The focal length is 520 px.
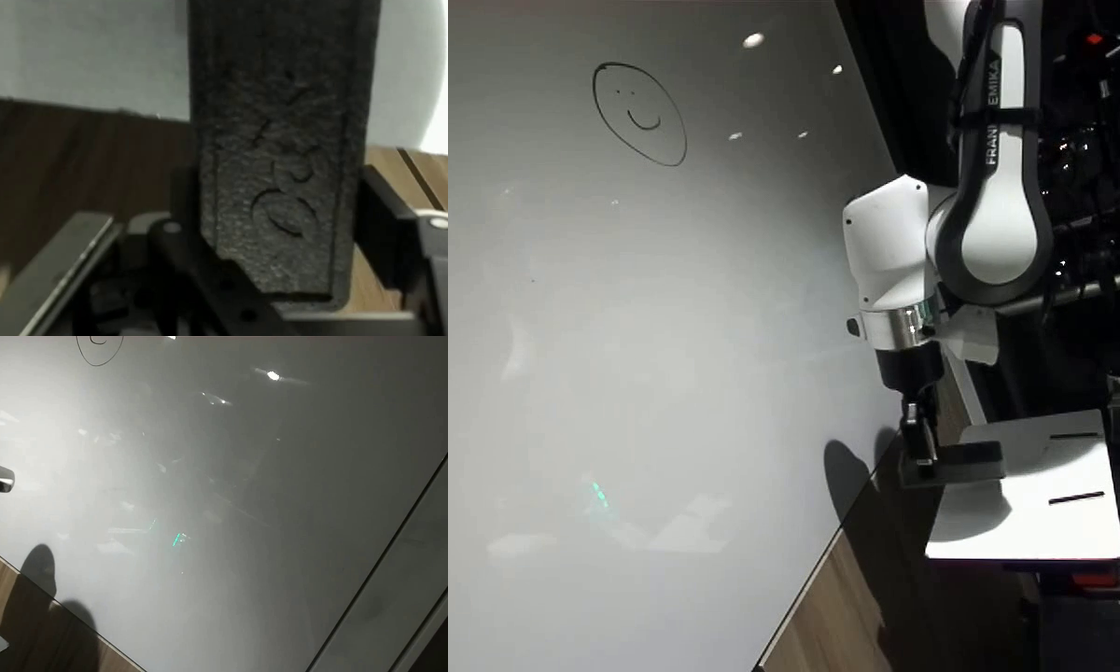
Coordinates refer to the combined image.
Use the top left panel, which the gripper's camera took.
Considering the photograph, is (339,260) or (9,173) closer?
(339,260)

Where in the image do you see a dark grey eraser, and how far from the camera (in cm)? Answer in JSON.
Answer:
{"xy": [286, 31], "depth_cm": 13.7}

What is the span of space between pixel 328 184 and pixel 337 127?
1.7cm

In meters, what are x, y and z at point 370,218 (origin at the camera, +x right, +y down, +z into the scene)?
(0.041, 0.014, 0.153)

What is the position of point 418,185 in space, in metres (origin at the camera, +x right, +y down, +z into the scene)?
(0.199, 0.017, 0.556)

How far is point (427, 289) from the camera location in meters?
0.101

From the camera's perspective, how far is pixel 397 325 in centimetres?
9.9

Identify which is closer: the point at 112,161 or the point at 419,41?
the point at 419,41

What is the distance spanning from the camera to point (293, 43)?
138 mm

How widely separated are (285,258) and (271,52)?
0.063 m

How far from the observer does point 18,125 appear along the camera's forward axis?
51.3 cm

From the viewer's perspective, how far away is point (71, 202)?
428 mm

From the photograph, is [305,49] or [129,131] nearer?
[305,49]

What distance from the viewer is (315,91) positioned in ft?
0.473

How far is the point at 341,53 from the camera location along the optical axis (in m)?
0.140

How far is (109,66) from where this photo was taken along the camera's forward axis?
8.03 inches

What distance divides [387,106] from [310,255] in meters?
0.078

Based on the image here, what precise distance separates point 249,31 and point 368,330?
3.08 inches
